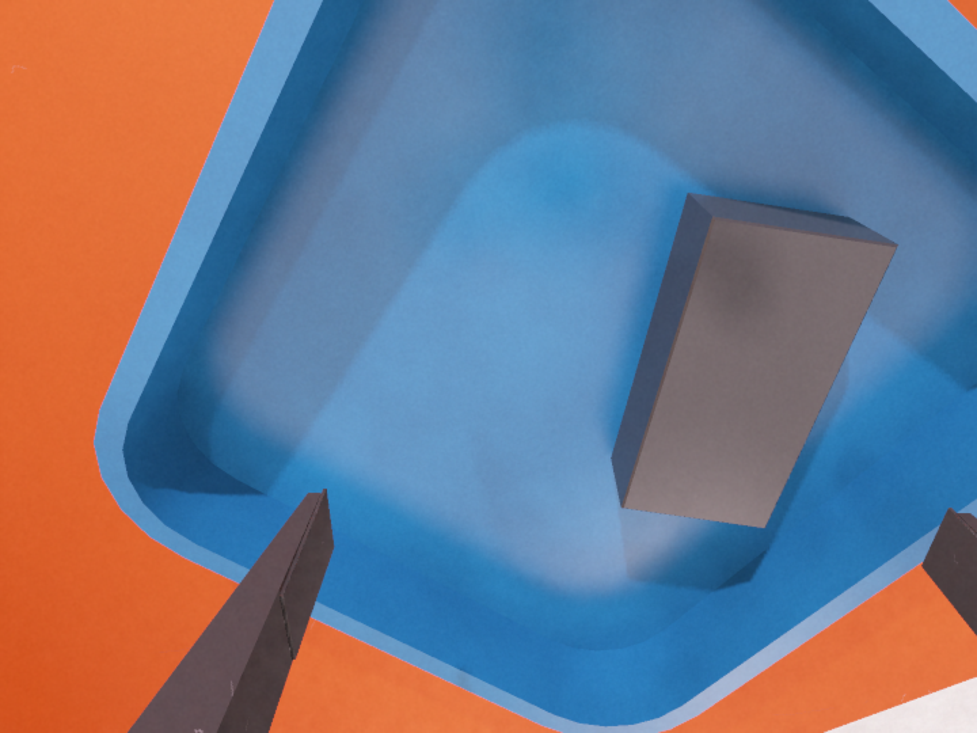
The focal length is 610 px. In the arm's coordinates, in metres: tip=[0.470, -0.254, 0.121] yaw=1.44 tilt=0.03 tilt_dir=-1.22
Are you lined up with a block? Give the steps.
Block: at (741, 356)
Going straight down, the gripper lands at: (590, 341)
Gap right in the picture ≈ 0.034 m
Gap up in the picture ≈ 0.010 m, after correcting for the viewing angle (in raw pixels, the point is below the landing spot)
Picture right, in the arm's axes = (cos(yaw), sin(yaw)) = (cos(1.44), sin(1.44)) = (0.130, 0.991)
Picture up, in the arm's axes = (-sin(yaw), cos(yaw)) = (-0.991, 0.130)
Move = gap right × picture right + gap up × picture up = 0.034 × (0.130, 0.991) + 0.010 × (-0.991, 0.130) = (-0.005, 0.035) m
Target = tip + move = (0.470, -0.254) + (-0.005, 0.035) = (0.465, -0.219) m
Distance to move = √((-0.005)² + 0.035²) = 0.035 m
Lined up (within 0.02 m)? 0.035 ≥ 0.02, so no
